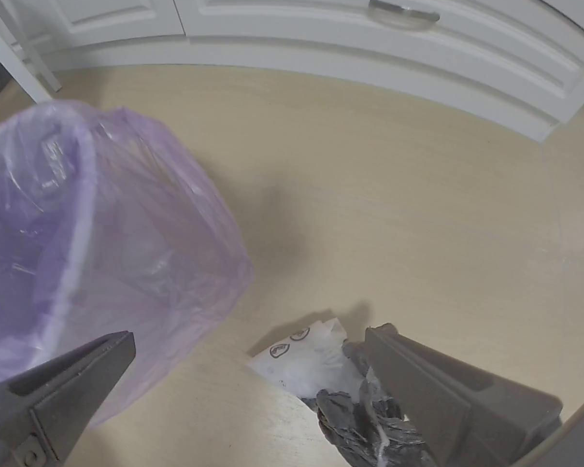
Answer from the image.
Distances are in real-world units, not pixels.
**Question:** distance between the point at column 47, row 49 and the point at column 465, row 139?
**Answer:** 1.104 m.

**Question:** The point at column 30, row 85 from the point at column 85, row 1, distance?
**Answer:** 0.283 m.

**Question:** How far away does the point at column 85, row 1 sit from the point where this was shot?
**Answer:** 0.281 m.

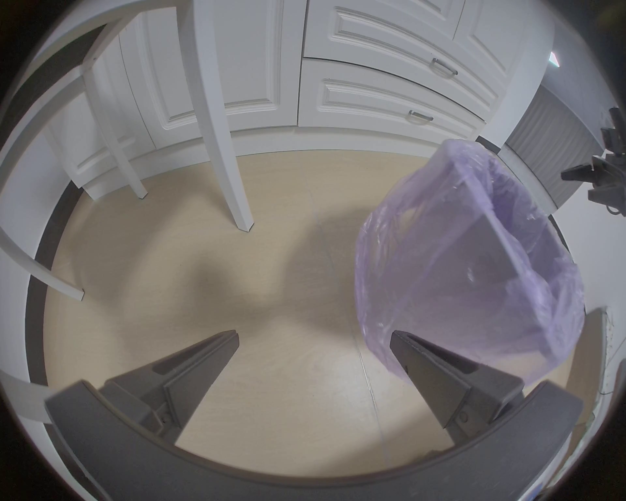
**Question:** distance between the point at column 166, row 167 and the point at column 225, row 320?
**Answer:** 0.498 m.

**Question:** The point at column 412, row 339 from the point at column 402, row 112, distance?
**Answer:** 0.612 m.

**Question:** How far away does the point at column 420, row 141 sit from the point where this was shot?
**Answer:** 0.503 m.

